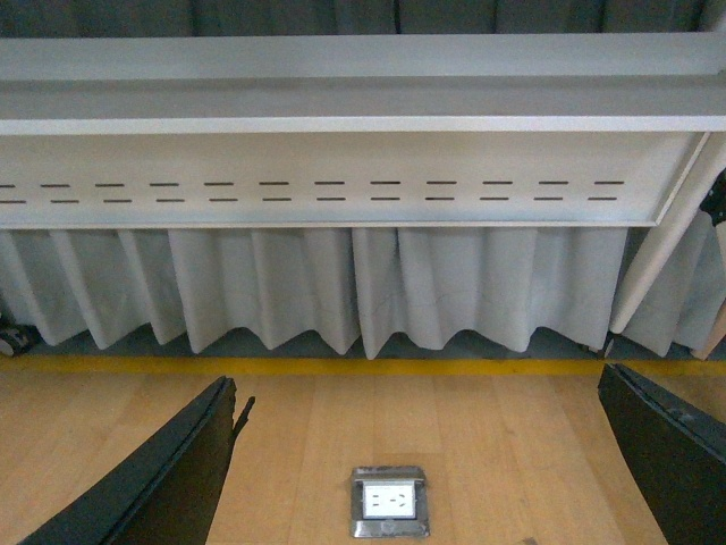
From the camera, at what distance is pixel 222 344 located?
102.7cm

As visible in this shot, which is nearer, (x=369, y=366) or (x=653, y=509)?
(x=653, y=509)

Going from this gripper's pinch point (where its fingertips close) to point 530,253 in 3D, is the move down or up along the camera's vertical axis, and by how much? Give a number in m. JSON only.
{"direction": "up", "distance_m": 0.067}

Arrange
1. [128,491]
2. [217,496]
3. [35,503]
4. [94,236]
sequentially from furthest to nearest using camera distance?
[94,236]
[35,503]
[217,496]
[128,491]

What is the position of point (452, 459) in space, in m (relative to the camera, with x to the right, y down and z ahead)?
(0.151, 0.311, 0.772)

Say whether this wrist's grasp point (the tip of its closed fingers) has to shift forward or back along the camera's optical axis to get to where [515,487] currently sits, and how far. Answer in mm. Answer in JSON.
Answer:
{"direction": "forward", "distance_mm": 626}

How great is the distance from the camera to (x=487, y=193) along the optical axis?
77.8 cm

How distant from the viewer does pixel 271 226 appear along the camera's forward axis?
79.7 cm

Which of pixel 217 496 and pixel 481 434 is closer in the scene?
pixel 217 496

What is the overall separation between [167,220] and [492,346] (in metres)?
0.721

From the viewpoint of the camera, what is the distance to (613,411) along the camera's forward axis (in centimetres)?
9.5

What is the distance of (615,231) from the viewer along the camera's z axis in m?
0.793

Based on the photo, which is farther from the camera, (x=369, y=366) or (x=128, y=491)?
(x=369, y=366)

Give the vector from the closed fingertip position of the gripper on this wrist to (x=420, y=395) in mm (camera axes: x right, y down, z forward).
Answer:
(104, 211, 793)

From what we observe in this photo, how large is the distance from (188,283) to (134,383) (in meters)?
0.252

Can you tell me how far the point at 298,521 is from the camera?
68.4 cm

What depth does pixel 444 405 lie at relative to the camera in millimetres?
871

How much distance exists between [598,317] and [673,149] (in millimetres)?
327

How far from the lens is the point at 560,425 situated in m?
0.823

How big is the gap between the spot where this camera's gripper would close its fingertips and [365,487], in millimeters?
688

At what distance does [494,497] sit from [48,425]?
0.817m

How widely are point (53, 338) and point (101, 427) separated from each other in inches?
11.26

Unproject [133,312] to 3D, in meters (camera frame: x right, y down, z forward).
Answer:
(-0.520, 0.079, 1.014)

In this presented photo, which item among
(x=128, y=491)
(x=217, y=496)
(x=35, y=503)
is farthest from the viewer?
(x=35, y=503)

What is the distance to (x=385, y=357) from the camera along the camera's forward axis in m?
0.988

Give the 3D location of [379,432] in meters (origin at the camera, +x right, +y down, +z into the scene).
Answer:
(0.029, 0.281, 0.823)

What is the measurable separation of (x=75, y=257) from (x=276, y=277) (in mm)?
386
